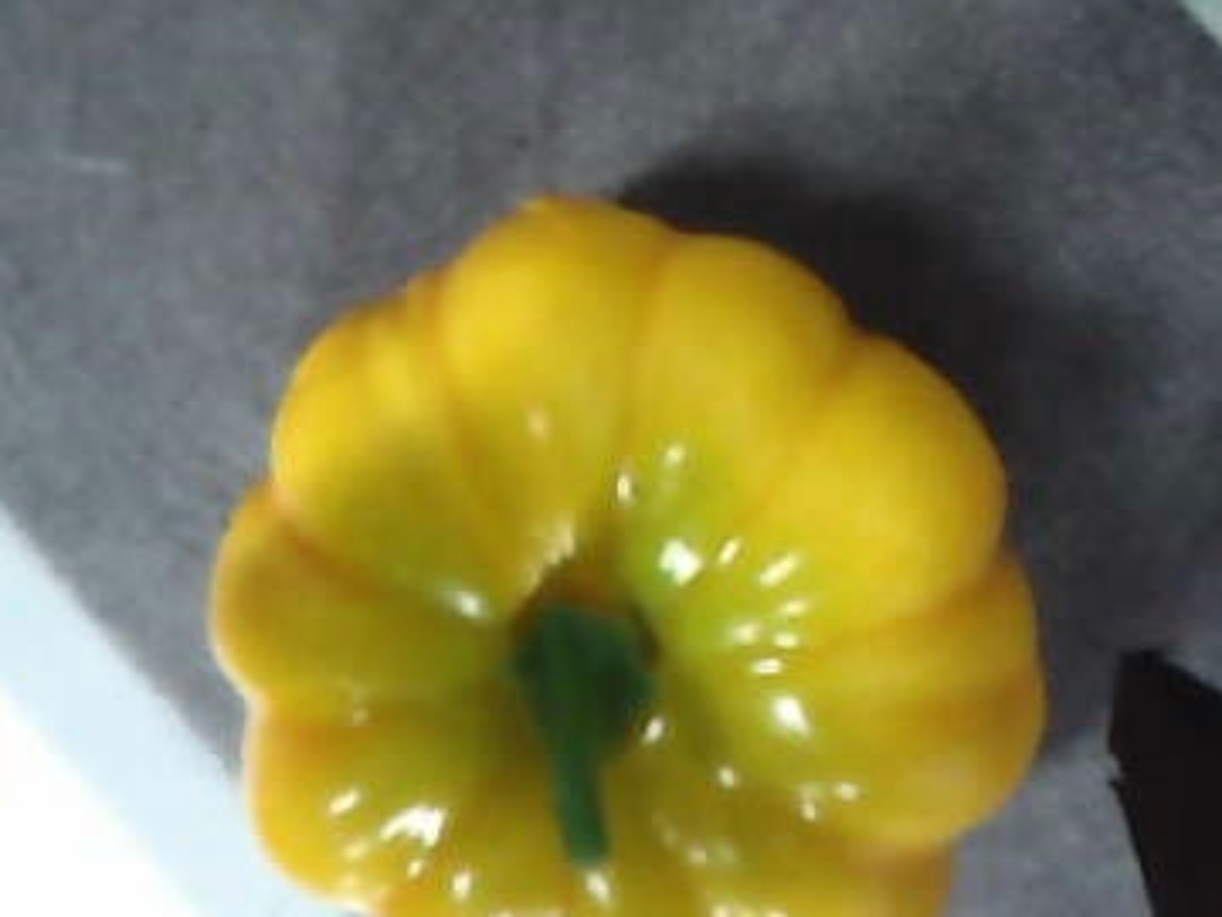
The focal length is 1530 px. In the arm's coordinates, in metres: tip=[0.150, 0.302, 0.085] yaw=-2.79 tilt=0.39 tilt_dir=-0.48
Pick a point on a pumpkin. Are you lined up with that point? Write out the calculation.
Pumpkin: pixel (619, 619)
Spot straight below the gripper: (577, 682)
Gap right in the image ≈ 0.003 m
Gap up in the image ≈ 0.004 m
Image right, in the arm's axes = (cos(yaw), sin(yaw)) = (cos(-2.79), sin(-2.79)) = (-0.939, -0.344)
Image up, in the arm's axes = (-sin(yaw), cos(yaw)) = (0.344, -0.939)
Move = gap right × image right + gap up × image up = 0.003 × (-0.939, -0.344) + 0.004 × (0.344, -0.939) = (-0.001, -0.005) m
Goal = tip + move = (0.150, 0.302) + (-0.001, -0.005) = (0.149, 0.297) m
Distance to move = √((-0.001)² + (-0.005)²) = 0.005 m
Lined up (within 0.02 m)? 0.005 < 0.02, so yes
